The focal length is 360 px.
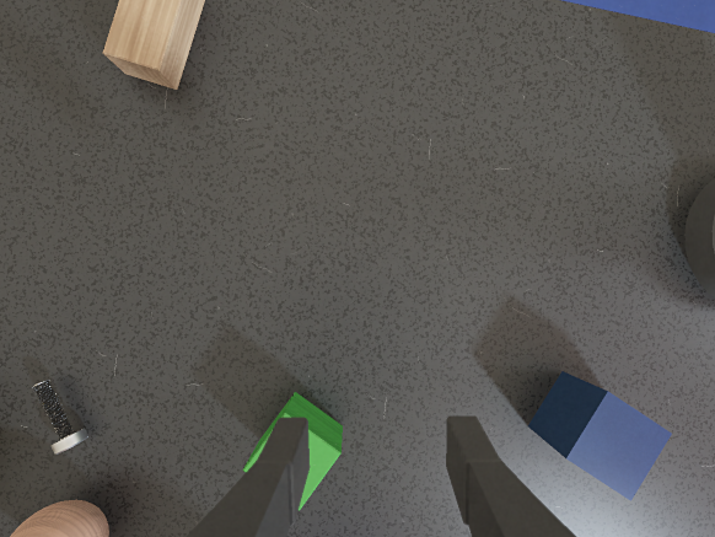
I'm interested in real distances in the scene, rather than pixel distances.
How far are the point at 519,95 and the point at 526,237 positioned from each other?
8.6cm

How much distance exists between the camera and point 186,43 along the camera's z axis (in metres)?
0.209

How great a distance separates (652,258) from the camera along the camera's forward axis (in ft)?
0.706

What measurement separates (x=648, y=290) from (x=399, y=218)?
15.7 centimetres

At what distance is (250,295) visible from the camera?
211 millimetres

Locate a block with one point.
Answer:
(155, 28)

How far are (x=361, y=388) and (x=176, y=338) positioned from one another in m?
0.110

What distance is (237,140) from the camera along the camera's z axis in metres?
0.213

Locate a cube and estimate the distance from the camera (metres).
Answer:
[318, 436], 0.176 metres

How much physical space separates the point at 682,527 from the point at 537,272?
0.583 ft

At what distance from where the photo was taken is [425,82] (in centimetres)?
21.6

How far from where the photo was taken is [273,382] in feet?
0.688

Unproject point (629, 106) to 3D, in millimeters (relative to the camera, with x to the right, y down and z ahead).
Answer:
(166, -98, 218)

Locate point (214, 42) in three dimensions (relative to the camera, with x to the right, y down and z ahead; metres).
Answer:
(-0.082, -0.130, 0.215)

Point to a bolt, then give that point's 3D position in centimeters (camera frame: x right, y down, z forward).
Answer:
[58, 419], at (-15.9, 8.1, 19.8)

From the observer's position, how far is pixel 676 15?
1117mm

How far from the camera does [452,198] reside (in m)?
0.214
